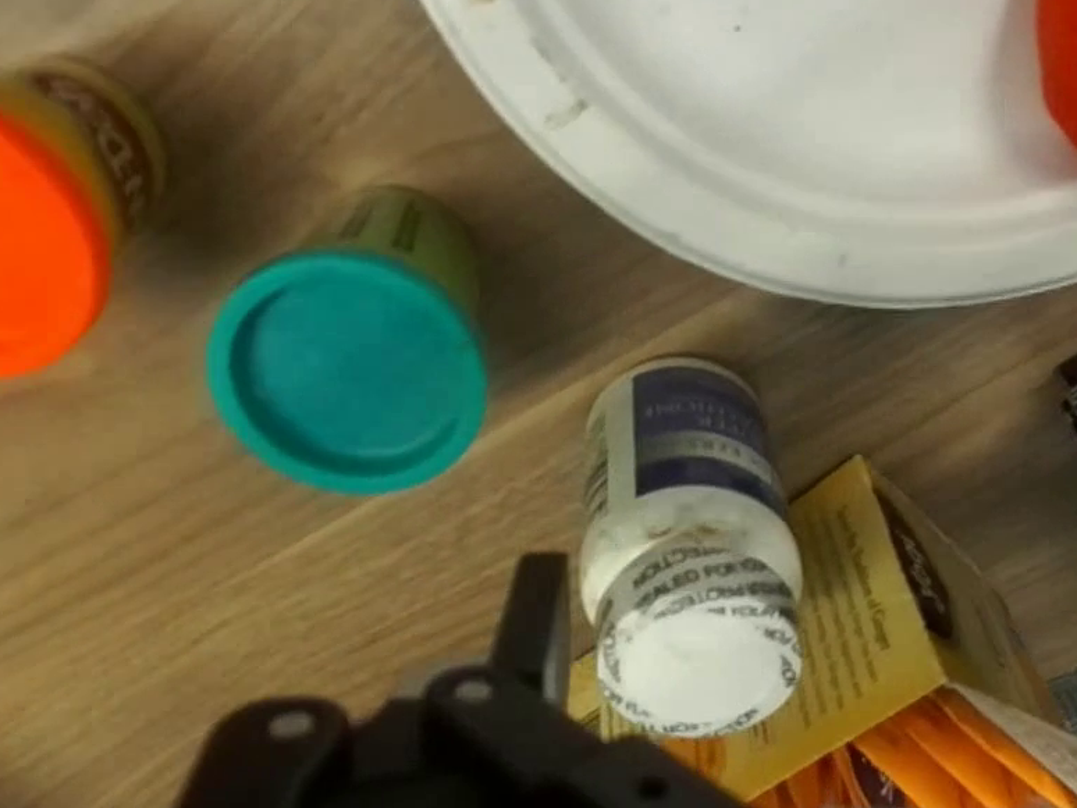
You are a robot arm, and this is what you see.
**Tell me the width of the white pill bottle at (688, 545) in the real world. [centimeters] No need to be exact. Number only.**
4

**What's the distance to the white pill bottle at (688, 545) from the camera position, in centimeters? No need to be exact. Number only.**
20

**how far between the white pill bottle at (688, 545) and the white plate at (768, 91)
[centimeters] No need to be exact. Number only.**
10

